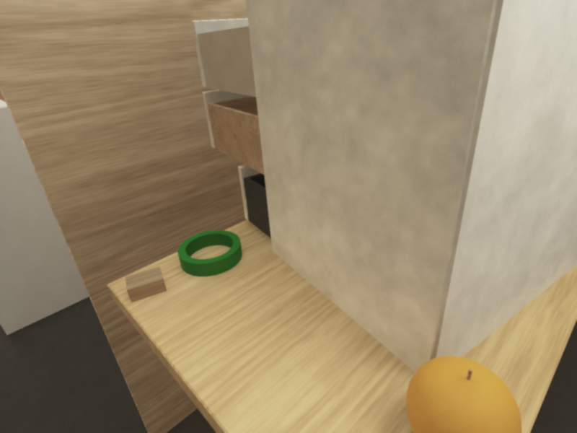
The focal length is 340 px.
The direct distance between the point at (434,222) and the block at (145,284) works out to 38.4 centimeters.
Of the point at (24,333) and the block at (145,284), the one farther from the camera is the point at (24,333).
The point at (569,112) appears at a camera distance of 29.0 centimeters.
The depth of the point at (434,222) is 27.2 centimeters.
